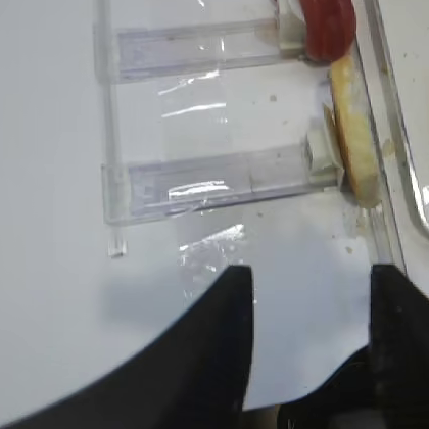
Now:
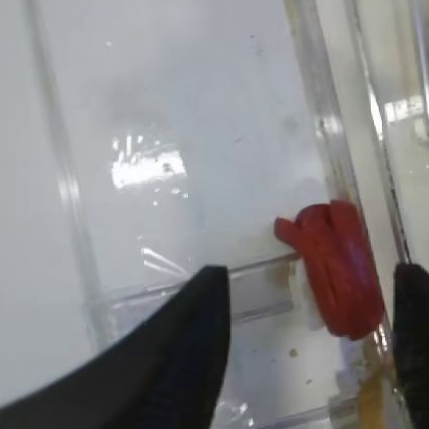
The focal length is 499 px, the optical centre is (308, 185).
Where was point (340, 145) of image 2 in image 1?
out of view
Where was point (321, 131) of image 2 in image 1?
out of view
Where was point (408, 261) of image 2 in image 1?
[378, 32]
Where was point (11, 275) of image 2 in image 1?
[37, 10]
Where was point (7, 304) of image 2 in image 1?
[28, 32]
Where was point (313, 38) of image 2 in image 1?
out of view
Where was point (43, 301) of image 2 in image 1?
[59, 33]
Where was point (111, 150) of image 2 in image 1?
out of view
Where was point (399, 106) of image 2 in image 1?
out of view
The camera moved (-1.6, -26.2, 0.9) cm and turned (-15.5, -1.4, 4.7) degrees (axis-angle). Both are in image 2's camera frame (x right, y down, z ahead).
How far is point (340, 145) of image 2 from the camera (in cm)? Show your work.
In image 1: out of view, so can't triangulate
Depth by eye ≈ 32.2 cm
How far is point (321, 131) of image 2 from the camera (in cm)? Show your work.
In image 1: out of view, so can't triangulate
Depth by eye ≈ 32.2 cm
